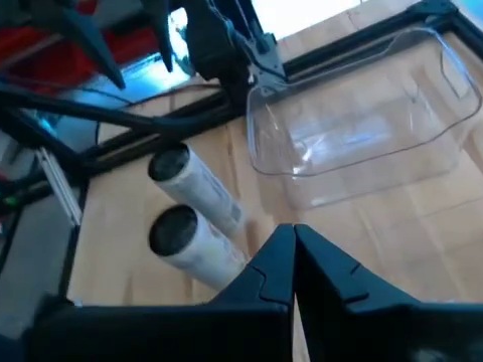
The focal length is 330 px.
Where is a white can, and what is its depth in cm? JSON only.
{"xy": [191, 245], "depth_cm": 30.0}
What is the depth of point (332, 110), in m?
0.534
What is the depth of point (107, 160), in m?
0.656
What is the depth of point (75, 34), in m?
0.271
